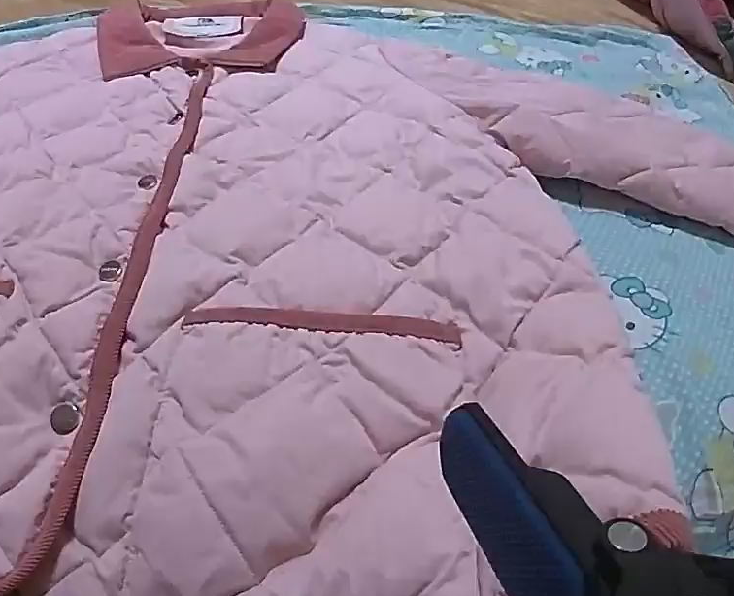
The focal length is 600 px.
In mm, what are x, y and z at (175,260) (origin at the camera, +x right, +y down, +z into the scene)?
(-109, -21, 326)

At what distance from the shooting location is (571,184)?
1.537ft

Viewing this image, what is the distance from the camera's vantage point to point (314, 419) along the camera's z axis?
0.257m

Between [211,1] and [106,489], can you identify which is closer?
[106,489]

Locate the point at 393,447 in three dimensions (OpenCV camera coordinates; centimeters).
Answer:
(1.4, 6.6, 26.0)

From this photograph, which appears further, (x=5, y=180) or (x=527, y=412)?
(x=5, y=180)

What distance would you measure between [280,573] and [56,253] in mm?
226

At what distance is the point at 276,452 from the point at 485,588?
0.104 meters

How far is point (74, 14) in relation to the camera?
66.3cm

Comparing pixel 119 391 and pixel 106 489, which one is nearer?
pixel 106 489

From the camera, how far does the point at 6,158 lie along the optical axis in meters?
0.392

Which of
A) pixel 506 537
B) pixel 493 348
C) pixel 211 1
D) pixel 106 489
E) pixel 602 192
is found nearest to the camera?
pixel 506 537

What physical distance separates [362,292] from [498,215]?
112mm

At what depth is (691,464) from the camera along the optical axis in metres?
0.288

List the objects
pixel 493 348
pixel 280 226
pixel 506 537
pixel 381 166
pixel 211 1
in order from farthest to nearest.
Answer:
pixel 211 1, pixel 381 166, pixel 280 226, pixel 493 348, pixel 506 537

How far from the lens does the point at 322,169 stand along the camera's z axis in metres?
0.405

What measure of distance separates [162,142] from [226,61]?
151mm

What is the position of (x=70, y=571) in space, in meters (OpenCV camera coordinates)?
(-0.113, 0.117, 0.205)

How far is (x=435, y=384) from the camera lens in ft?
0.925

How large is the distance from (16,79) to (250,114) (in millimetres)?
256

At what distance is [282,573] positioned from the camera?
0.216 m

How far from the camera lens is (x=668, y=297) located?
0.377m

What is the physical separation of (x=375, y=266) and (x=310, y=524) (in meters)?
0.153
